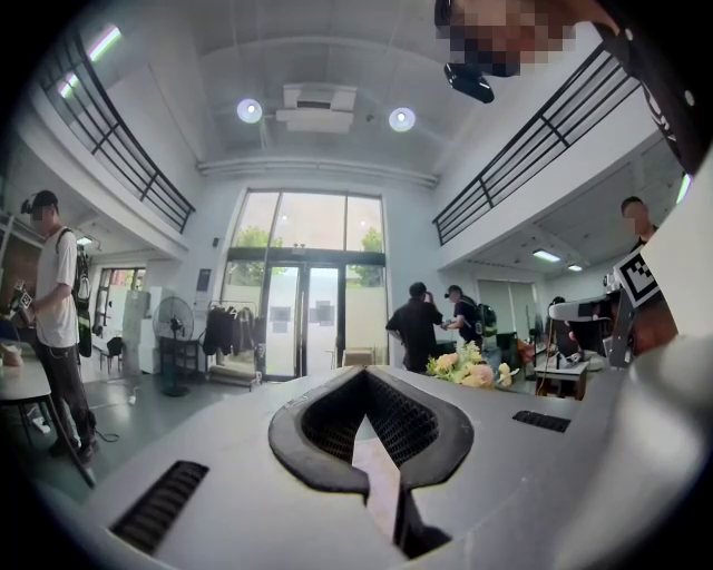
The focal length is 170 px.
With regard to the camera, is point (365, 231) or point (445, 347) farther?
point (365, 231)

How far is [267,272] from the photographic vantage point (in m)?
3.078

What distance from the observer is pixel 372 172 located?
3.479 meters

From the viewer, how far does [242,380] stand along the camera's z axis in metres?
2.268

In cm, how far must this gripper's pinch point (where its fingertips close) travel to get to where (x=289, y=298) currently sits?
327.2

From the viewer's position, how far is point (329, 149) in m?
3.538

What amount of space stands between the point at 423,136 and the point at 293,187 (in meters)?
3.436

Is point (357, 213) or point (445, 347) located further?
point (357, 213)

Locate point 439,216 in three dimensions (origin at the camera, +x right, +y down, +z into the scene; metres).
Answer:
(1.816, -1.551, 3.550)

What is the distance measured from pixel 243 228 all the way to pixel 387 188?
352.9cm

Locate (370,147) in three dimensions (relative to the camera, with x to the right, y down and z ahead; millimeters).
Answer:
(243, -3516, 3655)

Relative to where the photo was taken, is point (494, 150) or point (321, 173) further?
point (321, 173)

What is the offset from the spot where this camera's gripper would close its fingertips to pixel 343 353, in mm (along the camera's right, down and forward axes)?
(-307, 1166, 2676)

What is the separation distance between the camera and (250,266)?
3.052 meters

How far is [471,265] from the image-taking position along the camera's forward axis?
3.721m

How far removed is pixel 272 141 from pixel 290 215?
214.1 cm

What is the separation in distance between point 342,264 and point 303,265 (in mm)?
787

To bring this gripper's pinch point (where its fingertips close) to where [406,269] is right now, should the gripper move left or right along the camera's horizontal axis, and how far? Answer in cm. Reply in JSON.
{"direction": "right", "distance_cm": 93.4}

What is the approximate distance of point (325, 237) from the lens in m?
3.491

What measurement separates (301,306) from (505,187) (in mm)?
4058

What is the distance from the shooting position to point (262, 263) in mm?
3103

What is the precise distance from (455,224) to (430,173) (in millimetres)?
1610

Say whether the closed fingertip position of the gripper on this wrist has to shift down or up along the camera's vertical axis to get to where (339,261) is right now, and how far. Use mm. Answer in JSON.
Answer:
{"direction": "up", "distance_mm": 507}

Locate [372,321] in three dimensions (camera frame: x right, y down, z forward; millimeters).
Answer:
(231, 749, 3268)

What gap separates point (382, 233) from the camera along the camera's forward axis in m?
3.750
